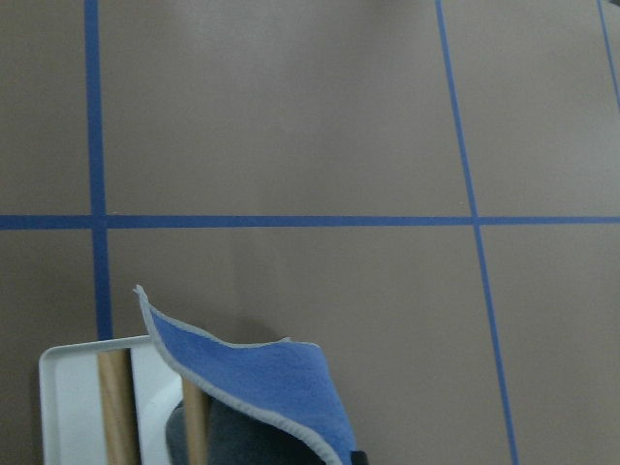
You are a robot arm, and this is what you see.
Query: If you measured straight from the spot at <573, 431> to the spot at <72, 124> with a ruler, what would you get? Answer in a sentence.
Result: The real-world distance between the spot at <573, 431> and the spot at <72, 124> is approximately 24.8 inches.
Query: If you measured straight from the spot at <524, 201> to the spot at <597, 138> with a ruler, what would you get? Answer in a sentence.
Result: The real-world distance between the spot at <524, 201> and the spot at <597, 138> is approximately 8.9 inches.
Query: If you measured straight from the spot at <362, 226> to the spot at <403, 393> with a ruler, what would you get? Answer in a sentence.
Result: The real-world distance between the spot at <362, 226> and the spot at <403, 393> is approximately 6.6 inches.
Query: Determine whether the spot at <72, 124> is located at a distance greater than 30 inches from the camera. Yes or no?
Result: no
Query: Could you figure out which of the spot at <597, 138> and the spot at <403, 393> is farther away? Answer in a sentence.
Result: Given the spot at <597, 138> and the spot at <403, 393>, the farther one from the lens is the spot at <597, 138>.
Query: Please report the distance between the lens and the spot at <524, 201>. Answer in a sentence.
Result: The distance from the camera to the spot at <524, 201> is 22.8 inches.
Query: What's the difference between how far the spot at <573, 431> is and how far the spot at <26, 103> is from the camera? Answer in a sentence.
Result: The spot at <573, 431> is farther from the camera than the spot at <26, 103> by 8.6 inches.
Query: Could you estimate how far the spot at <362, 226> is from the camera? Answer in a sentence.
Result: The spot at <362, 226> is at a depth of 17.7 inches.
